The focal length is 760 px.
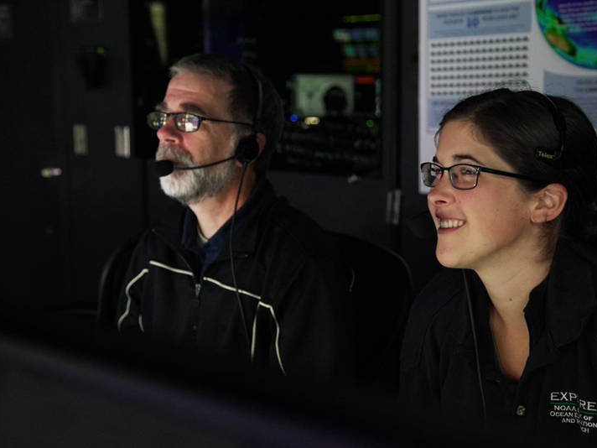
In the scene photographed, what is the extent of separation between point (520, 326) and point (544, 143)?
1.08ft

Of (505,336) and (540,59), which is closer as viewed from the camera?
(505,336)

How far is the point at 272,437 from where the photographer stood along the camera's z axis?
243 mm

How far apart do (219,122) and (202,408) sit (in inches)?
68.3

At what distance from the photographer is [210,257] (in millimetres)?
1803

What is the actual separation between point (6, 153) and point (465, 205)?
136 inches

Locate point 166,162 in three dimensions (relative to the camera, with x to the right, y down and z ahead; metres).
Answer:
(-0.33, -0.15, 1.90)

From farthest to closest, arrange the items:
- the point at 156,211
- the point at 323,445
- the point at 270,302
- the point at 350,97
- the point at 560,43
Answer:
1. the point at 156,211
2. the point at 350,97
3. the point at 560,43
4. the point at 270,302
5. the point at 323,445

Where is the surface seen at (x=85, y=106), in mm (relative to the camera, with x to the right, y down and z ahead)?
(-1083, -600, 3857)

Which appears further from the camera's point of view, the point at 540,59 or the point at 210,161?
the point at 540,59

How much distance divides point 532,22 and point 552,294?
144 cm

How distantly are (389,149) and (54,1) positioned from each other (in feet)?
6.91

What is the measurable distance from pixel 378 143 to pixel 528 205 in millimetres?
1555

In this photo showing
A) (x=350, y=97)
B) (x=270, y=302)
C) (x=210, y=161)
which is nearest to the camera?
(x=270, y=302)

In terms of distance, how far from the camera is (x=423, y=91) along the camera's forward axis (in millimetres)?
2715

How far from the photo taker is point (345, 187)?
2985 mm

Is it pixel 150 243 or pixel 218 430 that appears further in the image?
pixel 150 243

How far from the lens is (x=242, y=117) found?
198cm

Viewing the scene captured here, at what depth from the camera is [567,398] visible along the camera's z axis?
1195 mm

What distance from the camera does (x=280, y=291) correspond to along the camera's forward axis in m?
1.61

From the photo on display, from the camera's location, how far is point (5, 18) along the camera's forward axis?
4.10 m

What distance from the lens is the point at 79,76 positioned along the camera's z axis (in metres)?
3.87

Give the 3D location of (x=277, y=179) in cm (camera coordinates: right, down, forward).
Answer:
(-9, -19, 321)
